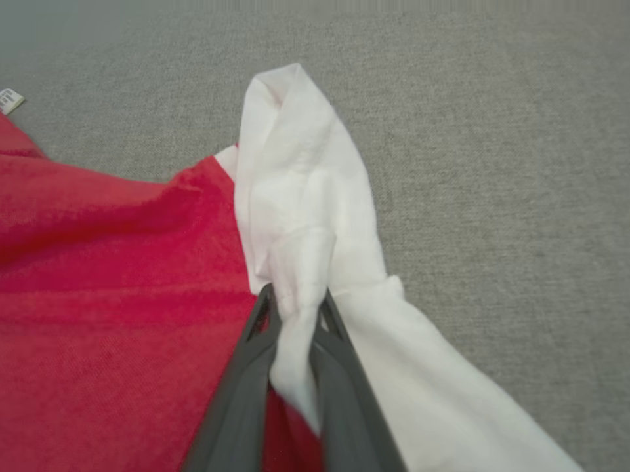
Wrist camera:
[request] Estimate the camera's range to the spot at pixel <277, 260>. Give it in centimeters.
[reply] 9.1 cm
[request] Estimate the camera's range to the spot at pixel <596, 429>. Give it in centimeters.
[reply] 8.2 cm
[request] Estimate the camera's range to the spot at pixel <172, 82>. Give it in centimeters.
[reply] 16.3 cm
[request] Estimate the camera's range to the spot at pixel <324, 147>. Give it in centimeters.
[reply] 11.3 cm
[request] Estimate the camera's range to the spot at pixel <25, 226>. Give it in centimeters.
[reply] 10.0 cm
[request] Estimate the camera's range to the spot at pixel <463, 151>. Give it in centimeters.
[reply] 12.8 cm
